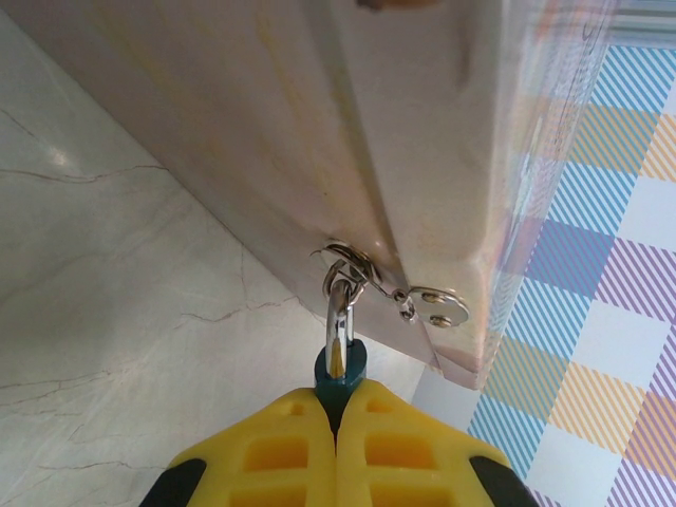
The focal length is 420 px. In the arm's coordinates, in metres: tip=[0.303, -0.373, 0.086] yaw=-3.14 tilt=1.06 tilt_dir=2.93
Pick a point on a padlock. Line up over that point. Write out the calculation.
Padlock: pixel (340, 370)
Going straight down, the gripper lands at: (140, 313)
Offset right in the image ~ 0.003 m
Offset up in the image ~ 0.011 m (as if seen from straight overhead; perspective puts the point's pixel below the landing spot)
Image right, in the arm's axes = (cos(yaw), sin(yaw)) = (cos(-3.14), sin(-3.14)) = (-1.000, -0.002)
Image up, in the arm's axes = (-sin(yaw), cos(yaw)) = (0.002, -1.000)
Move = offset right * image right + offset up * image up = 0.003 * (-1.000, -0.002) + 0.011 * (0.002, -1.000) = (-0.003, -0.011) m
Target = tip + move = (0.303, -0.373) + (-0.003, -0.011) = (0.300, -0.384) m
Length of the move = sqrt((-0.003)**2 + (-0.011)**2) = 0.011 m
Lined up before the move (within 0.02 m)? 0.011 < 0.02, so yes
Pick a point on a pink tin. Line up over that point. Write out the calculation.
Pink tin: pixel (370, 127)
Going straight down, the gripper lands at: (140, 313)
Offset right in the image ~ 0.005 m
Offset up in the image ~ 0.063 m
Image right, in the arm's axes = (cos(yaw), sin(yaw)) = (cos(-3.14), sin(-3.14)) = (-1.000, -0.002)
Image up, in the arm's axes = (-sin(yaw), cos(yaw)) = (0.002, -1.000)
Move = offset right * image right + offset up * image up = 0.005 * (-1.000, -0.002) + 0.063 * (0.002, -1.000) = (-0.005, -0.063) m
Target = tip + move = (0.303, -0.373) + (-0.005, -0.063) = (0.298, -0.436) m
Length of the move = sqrt((-0.005)**2 + (-0.063)**2) = 0.063 m
Lined up before the move (within 0.02 m)? 0.063 >= 0.02, so no
